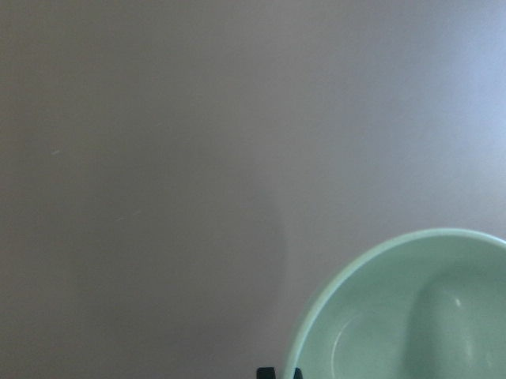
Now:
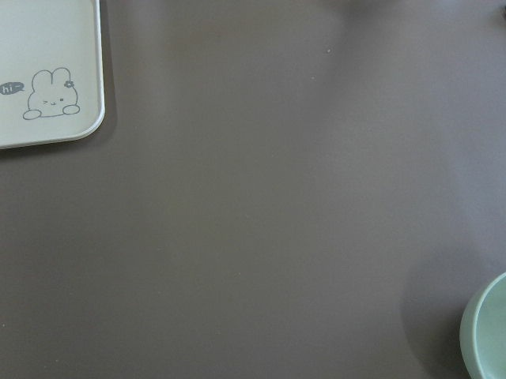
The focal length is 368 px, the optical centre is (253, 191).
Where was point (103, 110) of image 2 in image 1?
out of view
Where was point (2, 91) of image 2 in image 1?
out of view
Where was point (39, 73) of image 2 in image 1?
out of view
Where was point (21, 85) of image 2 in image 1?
out of view
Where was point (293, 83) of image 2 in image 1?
out of view
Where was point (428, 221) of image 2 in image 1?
out of view
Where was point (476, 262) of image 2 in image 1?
out of view
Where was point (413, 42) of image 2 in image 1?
out of view
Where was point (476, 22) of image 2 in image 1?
out of view
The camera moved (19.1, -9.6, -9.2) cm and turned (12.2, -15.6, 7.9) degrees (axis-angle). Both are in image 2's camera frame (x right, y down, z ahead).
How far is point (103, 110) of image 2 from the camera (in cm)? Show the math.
Match in image 1: out of view, so can't triangulate
Estimated depth ≈ 39.6 cm
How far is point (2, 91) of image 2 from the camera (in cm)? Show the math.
Match in image 1: out of view, so can't triangulate
Estimated depth ≈ 40.5 cm
